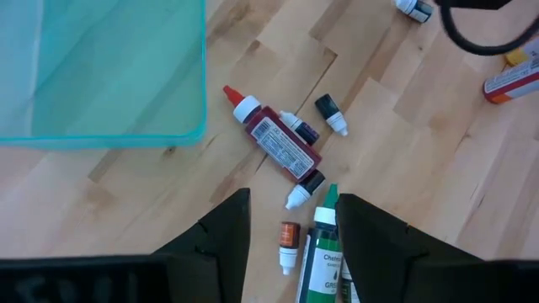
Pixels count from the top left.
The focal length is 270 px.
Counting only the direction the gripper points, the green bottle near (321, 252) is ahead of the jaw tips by 10.3 centimetres.
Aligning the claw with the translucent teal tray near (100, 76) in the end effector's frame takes 18.8 centimetres to the left and 3.6 centimetres up.
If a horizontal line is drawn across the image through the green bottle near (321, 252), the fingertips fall above it.
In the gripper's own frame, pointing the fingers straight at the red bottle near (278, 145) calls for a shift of 0.4 centimetres to the left and 2.5 centimetres down.
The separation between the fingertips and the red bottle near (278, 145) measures 15.1 centimetres.
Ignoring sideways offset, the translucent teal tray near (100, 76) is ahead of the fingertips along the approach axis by 19.4 centimetres.
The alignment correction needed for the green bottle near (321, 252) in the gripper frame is 3.4 centimetres to the right and 11.0 centimetres down.
